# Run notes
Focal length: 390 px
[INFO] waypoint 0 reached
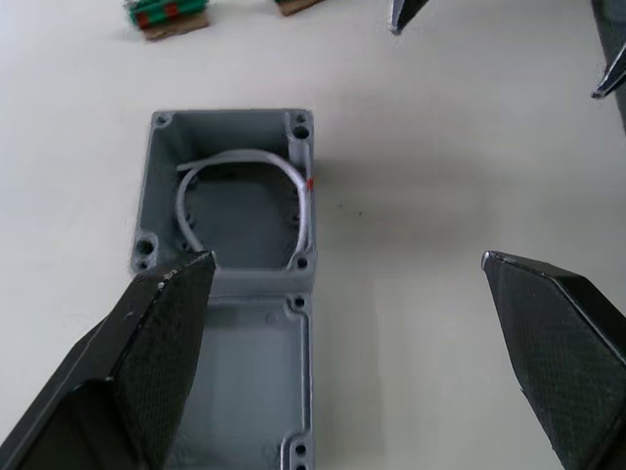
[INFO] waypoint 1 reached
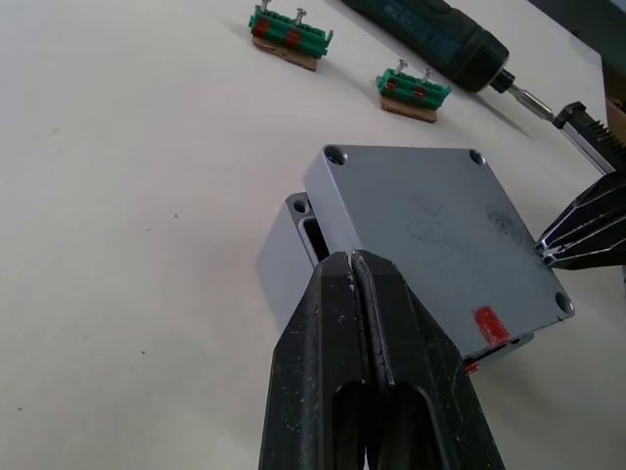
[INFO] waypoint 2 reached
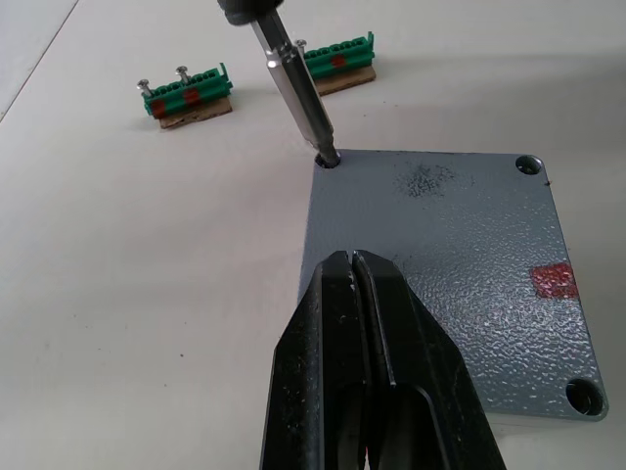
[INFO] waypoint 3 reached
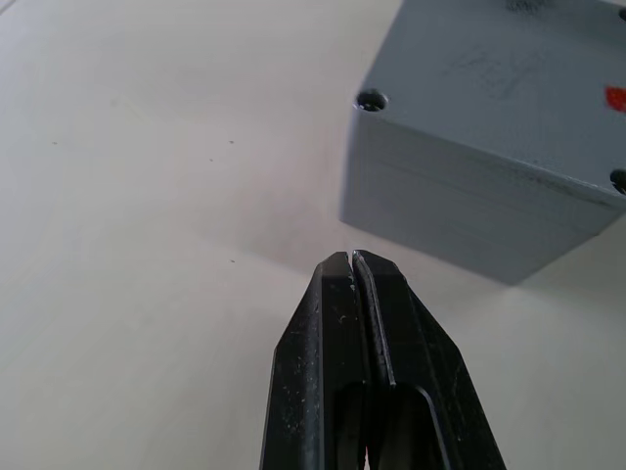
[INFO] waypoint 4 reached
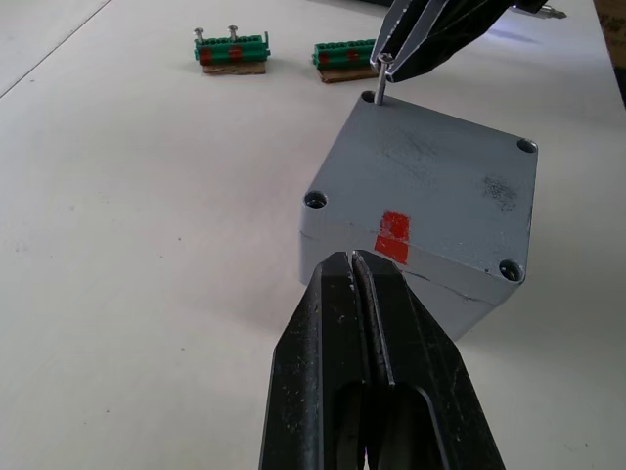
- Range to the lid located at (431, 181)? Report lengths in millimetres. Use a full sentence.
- In this image, the depth of the lid located at (431, 181) is roughly 141mm.
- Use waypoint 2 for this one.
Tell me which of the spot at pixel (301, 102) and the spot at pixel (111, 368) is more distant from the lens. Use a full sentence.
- Between the spot at pixel (111, 368) and the spot at pixel (301, 102), the one that lies farther from the camera is the spot at pixel (111, 368).
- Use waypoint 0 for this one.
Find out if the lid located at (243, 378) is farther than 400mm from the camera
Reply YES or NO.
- NO
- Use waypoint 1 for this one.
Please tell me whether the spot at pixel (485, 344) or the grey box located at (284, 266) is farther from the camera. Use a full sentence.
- Between the spot at pixel (485, 344) and the grey box located at (284, 266), the object deeper in the scene is the grey box located at (284, 266).
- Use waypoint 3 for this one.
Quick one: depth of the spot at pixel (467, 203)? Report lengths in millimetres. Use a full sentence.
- Relative to the camera, the spot at pixel (467, 203) sits at a depth of 111mm.
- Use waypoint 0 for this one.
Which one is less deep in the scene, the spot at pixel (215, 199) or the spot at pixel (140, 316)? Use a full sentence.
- Between the spot at pixel (215, 199) and the spot at pixel (140, 316), the one more in the foreground is the spot at pixel (140, 316).
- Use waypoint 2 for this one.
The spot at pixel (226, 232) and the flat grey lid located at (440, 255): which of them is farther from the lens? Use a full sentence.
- Between the flat grey lid located at (440, 255) and the spot at pixel (226, 232), the one that lies farther from the camera is the spot at pixel (226, 232).
